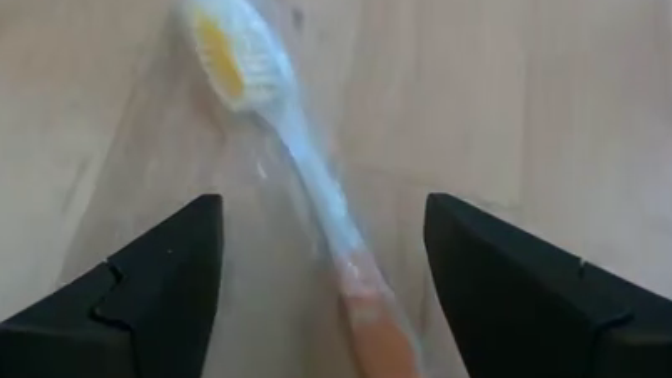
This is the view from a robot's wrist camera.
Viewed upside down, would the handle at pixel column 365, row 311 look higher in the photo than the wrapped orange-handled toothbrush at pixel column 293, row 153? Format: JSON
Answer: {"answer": "yes"}
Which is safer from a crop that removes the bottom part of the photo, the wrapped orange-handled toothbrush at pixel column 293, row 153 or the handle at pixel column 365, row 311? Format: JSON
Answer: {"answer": "the wrapped orange-handled toothbrush"}
